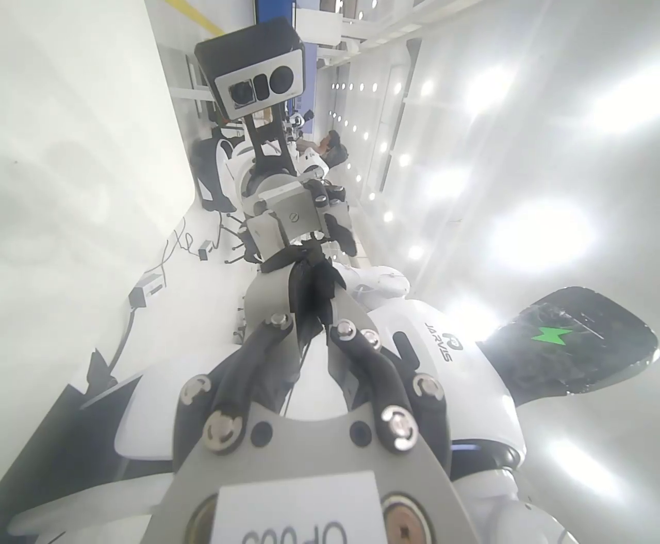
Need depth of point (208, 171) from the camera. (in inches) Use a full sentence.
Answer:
Point (208, 171) appears at a camera distance of 87.8in.
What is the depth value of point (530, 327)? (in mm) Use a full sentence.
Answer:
Relative to the camera, point (530, 327) sits at a depth of 448mm.
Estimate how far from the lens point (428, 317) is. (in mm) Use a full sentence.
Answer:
From where the picture was taken, point (428, 317) is about 430mm away.
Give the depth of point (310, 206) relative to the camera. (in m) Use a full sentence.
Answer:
The depth of point (310, 206) is 0.189m.
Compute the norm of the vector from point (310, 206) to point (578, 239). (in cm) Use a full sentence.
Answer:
The real-world distance between point (310, 206) and point (578, 239) is approximately 462.1cm.
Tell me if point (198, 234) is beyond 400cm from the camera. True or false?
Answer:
false
